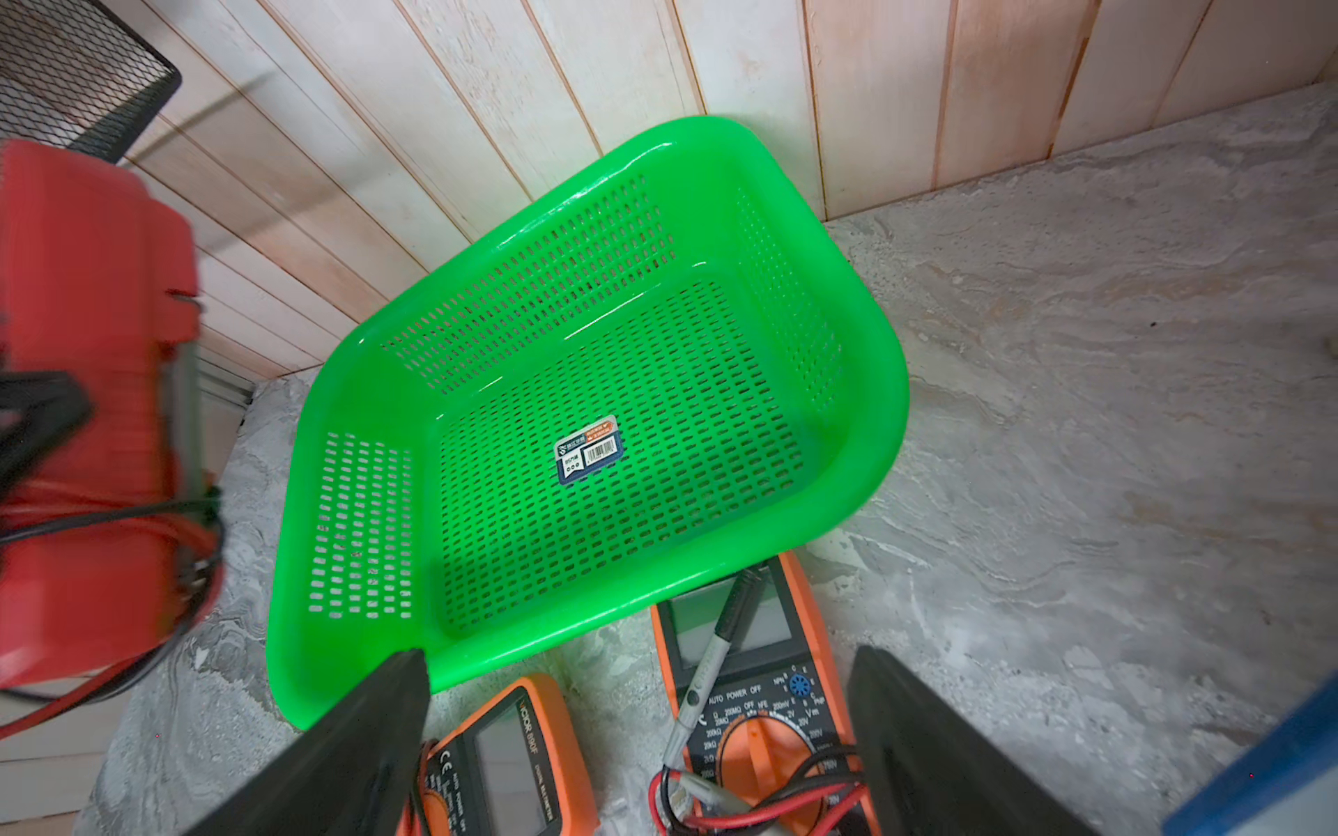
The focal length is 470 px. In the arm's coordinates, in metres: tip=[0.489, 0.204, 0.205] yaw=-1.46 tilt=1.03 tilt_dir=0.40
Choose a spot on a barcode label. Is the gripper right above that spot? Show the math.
Barcode label: pixel (590, 449)
Spot straight below the gripper: (782, 684)
Error right in the picture ≈ -0.129 m
Error up in the picture ≈ 0.144 m
Picture right, in the arm's axes = (cos(yaw), sin(yaw)) = (cos(-1.46), sin(-1.46)) = (0.111, -0.994)
Picture up, in the arm's axes = (-sin(yaw), cos(yaw)) = (0.994, 0.111)
Move = error right × picture right + error up × picture up = -0.129 × (0.111, -0.994) + 0.144 × (0.994, 0.111) = (0.129, 0.144) m
Target = tip + move = (0.489, 0.204) + (0.129, 0.144) = (0.618, 0.348) m
Distance to move = √(0.129² + 0.144²) = 0.193 m
Lined up (within 0.02 m)? 0.193 ≥ 0.02, so no
